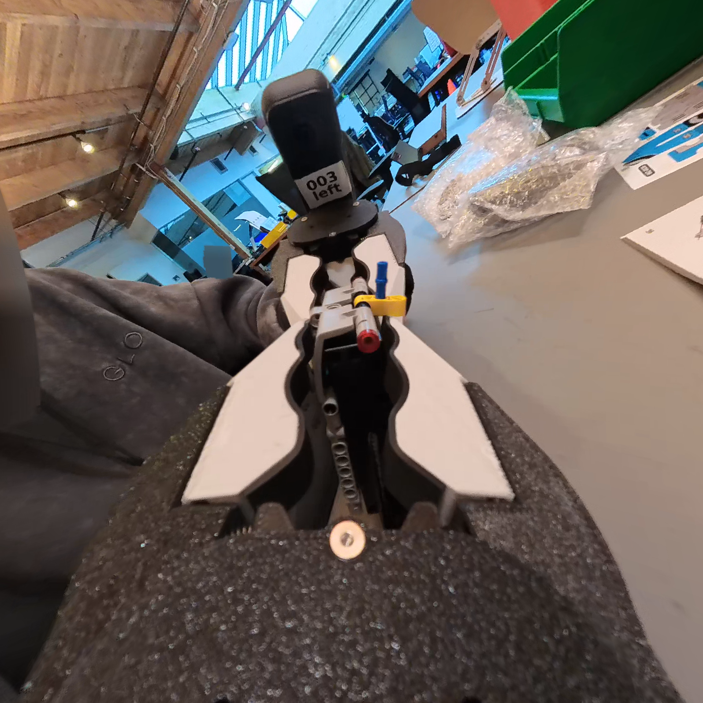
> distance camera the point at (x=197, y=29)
Its depth is about 391.8 cm.
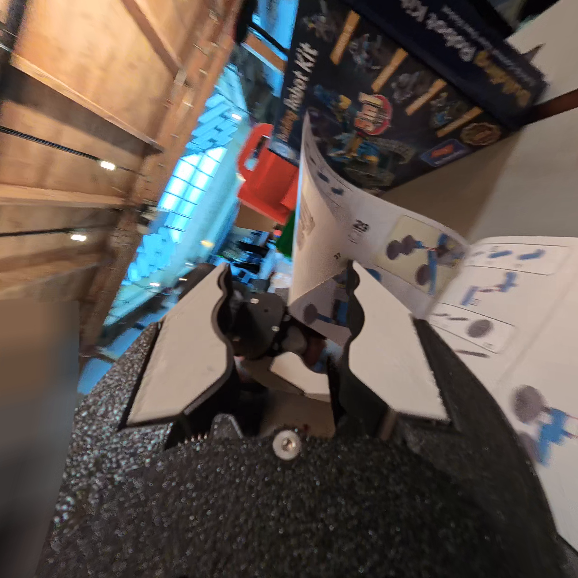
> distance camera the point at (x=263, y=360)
Its depth is about 23.6 cm.
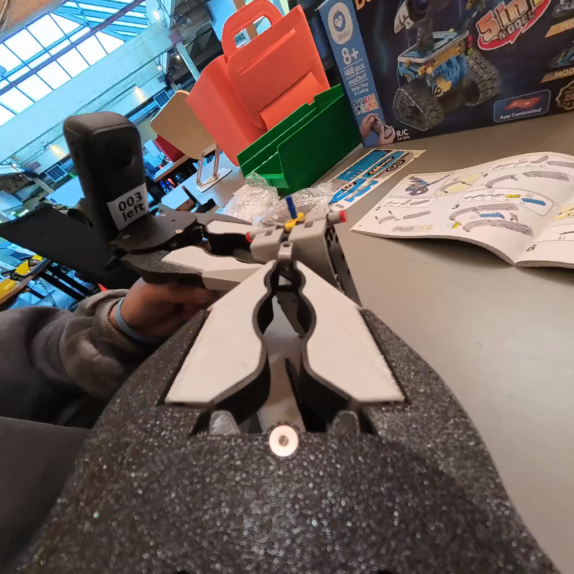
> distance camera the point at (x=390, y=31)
Its depth is about 32.7 cm.
